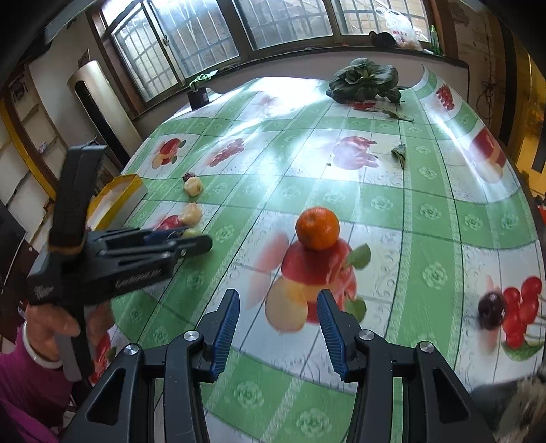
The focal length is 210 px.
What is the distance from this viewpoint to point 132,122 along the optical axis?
1552 mm

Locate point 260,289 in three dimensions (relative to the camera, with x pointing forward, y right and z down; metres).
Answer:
(0.169, -0.012, 0.039)

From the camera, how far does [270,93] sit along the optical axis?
442 mm

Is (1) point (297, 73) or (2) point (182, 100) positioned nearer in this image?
(1) point (297, 73)

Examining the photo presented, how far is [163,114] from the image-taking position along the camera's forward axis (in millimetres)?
1442

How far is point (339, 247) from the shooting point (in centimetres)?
17.1

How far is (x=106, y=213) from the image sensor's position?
27.6 cm

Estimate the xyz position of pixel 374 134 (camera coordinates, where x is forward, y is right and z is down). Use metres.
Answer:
(0.263, 0.151, -0.163)

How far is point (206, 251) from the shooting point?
0.672 feet

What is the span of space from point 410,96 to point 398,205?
1.272ft

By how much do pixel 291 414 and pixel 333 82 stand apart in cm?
54.8

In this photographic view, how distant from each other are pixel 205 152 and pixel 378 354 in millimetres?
423

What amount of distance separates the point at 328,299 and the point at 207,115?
0.510 metres

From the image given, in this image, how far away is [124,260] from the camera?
11.8 centimetres

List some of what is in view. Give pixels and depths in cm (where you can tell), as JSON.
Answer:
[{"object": "dark small pot", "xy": [198, 95], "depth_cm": 46.5}, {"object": "leafy green vegetable", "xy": [365, 83], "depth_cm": 31.3}, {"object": "orange tangerine", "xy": [317, 228], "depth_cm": 15.6}, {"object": "yellow-rimmed box", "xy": [116, 194]}]

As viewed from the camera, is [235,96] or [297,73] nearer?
[235,96]

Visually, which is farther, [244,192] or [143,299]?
[244,192]

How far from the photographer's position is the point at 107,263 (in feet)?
0.344
